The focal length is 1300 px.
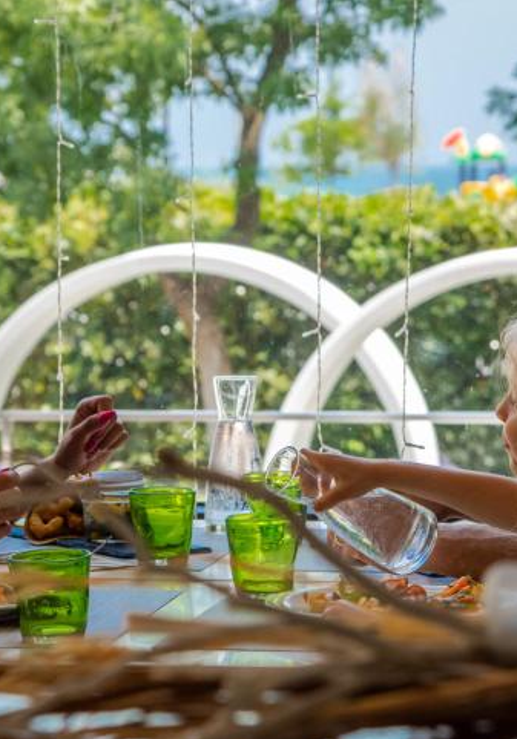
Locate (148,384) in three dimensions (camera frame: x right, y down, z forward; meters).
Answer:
(-0.55, 0.07, 6.46)

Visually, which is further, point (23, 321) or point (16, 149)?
point (16, 149)

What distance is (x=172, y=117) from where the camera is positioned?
625 centimetres

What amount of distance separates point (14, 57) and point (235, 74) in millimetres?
1141

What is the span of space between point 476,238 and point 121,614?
5139 millimetres

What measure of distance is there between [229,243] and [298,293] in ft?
5.79

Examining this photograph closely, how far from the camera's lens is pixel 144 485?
177cm

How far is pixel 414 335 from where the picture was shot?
5.96m

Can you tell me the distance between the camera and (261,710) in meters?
0.38

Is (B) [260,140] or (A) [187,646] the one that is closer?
(A) [187,646]

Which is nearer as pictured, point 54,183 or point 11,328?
point 11,328

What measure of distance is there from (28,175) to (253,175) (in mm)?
1150

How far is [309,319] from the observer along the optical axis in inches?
240

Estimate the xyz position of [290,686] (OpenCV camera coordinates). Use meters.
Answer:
(0.01, 0.09, 0.39)

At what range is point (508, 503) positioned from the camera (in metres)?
1.69

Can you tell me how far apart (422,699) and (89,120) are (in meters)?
6.15

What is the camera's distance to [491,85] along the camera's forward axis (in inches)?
236

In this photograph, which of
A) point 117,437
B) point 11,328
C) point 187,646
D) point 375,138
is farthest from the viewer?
point 375,138

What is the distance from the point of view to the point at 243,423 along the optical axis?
6.12 feet

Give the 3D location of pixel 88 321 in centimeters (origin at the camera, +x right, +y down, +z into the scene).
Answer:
(-83, -24, 637)

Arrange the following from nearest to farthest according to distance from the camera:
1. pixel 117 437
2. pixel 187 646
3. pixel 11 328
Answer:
pixel 187 646
pixel 117 437
pixel 11 328

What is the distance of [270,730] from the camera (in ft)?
1.19

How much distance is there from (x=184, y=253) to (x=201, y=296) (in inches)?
69.1
